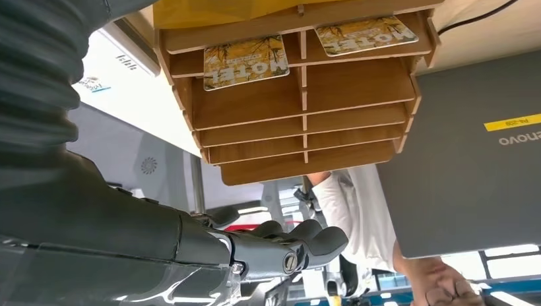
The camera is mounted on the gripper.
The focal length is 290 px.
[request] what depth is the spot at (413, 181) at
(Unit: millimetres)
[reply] Around 355 millimetres.
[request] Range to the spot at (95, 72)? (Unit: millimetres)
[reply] It's 272 millimetres away.
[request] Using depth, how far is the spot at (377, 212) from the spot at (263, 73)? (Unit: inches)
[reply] About 33.4 inches, straight-line.
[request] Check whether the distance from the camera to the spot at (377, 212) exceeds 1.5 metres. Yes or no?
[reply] No.
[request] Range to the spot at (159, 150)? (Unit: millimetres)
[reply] Close to 1555 millimetres.
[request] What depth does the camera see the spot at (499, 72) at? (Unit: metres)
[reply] 0.397 metres or so.
